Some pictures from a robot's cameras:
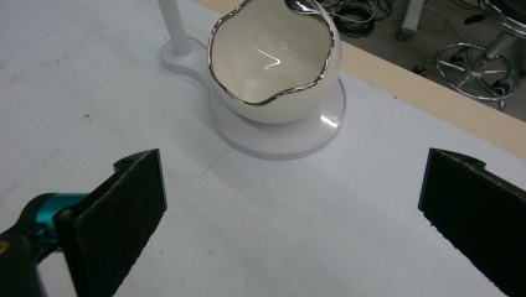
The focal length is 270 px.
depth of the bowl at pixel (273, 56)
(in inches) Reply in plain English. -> 12.7 inches or so.
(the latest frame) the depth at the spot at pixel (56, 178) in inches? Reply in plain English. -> 11.2 inches.
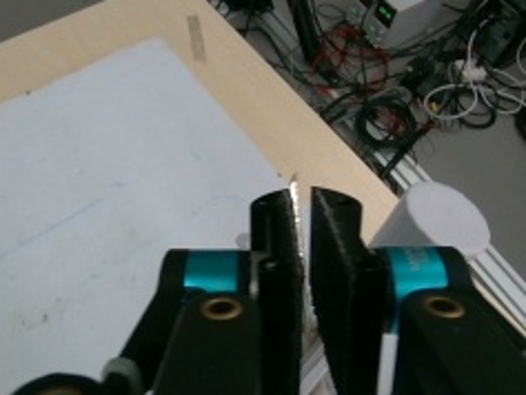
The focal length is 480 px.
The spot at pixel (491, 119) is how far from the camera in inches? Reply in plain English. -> Roughly 53.6 inches.
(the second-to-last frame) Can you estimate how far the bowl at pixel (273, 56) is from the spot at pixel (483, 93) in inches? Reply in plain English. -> Close to 49.9 inches.
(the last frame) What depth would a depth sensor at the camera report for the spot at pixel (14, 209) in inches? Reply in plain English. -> I'd say 14.6 inches.
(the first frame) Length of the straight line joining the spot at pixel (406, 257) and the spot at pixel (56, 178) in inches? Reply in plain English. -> Around 14.3 inches, point to point.
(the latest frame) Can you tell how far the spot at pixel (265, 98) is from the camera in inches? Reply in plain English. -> 18.6 inches from the camera.
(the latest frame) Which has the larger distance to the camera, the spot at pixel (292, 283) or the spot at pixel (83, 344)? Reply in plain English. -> I'd go with the spot at pixel (83, 344).
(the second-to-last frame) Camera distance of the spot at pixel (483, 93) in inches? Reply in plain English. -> It's roughly 45.7 inches from the lens.
